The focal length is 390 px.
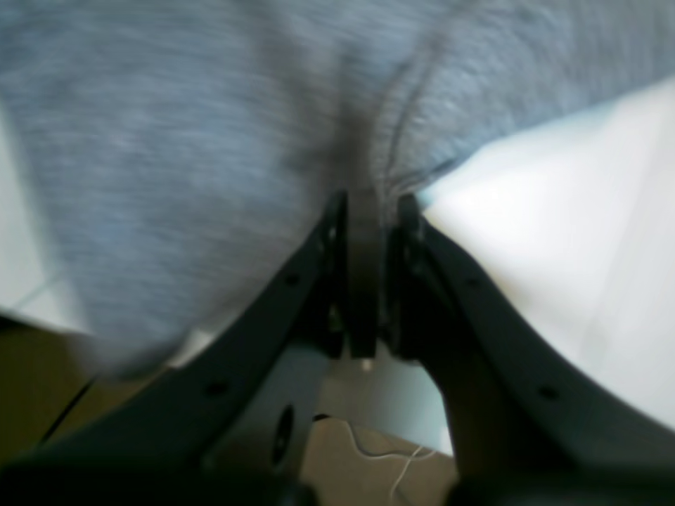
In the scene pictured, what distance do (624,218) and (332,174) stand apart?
4.36 inches

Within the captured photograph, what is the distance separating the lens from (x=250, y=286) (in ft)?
0.467

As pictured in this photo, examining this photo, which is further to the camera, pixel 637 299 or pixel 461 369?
pixel 637 299

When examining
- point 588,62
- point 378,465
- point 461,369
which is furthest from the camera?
point 378,465

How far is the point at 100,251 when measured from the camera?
150mm

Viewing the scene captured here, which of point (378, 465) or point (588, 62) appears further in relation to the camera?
point (378, 465)

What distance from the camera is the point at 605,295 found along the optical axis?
142 mm

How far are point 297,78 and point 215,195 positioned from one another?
1.91 inches

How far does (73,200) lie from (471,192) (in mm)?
145

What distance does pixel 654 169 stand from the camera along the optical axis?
0.129 metres

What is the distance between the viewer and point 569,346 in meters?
0.150

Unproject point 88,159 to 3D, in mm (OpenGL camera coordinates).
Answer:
(-85, 32, -144)

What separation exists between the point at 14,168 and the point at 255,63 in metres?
0.099

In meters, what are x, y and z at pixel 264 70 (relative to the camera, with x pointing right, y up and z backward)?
(-0.023, 0.060, -0.129)

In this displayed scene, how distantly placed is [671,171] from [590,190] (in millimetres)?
29

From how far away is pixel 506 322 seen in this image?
2.65 inches

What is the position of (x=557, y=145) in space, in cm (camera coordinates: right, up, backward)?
(8.2, 4.0, -13.4)

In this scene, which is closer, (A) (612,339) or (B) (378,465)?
(A) (612,339)

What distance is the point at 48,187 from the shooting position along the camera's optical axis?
15.0 cm

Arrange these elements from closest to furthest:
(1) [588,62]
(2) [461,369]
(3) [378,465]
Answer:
(2) [461,369] → (1) [588,62] → (3) [378,465]

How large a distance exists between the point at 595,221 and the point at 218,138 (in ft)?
0.462

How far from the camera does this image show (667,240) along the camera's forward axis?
13.3cm

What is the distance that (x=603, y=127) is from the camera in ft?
0.425
